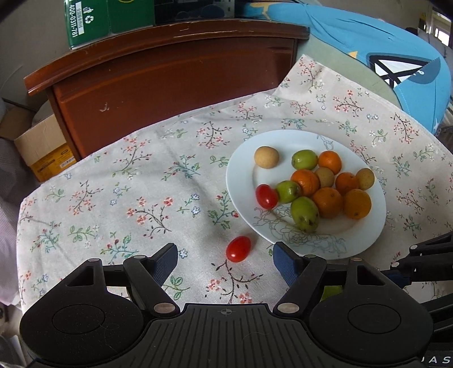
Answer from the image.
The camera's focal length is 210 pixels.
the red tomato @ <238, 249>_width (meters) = 0.026
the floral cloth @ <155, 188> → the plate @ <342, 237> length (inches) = 8.5
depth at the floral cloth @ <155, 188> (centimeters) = 24.4
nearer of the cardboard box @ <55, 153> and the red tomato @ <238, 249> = red tomato
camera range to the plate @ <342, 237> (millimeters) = 191
